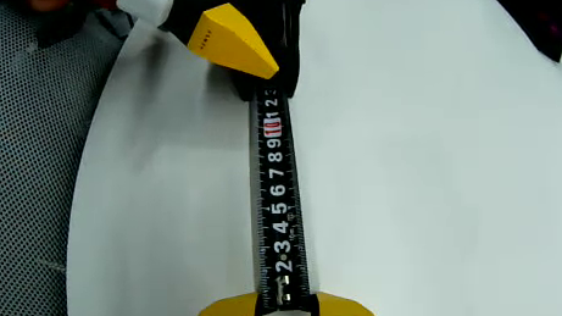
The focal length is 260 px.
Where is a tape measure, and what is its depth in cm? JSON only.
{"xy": [282, 264], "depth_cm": 11.2}
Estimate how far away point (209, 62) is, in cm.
20.0
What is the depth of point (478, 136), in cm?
16.0
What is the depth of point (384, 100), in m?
0.176
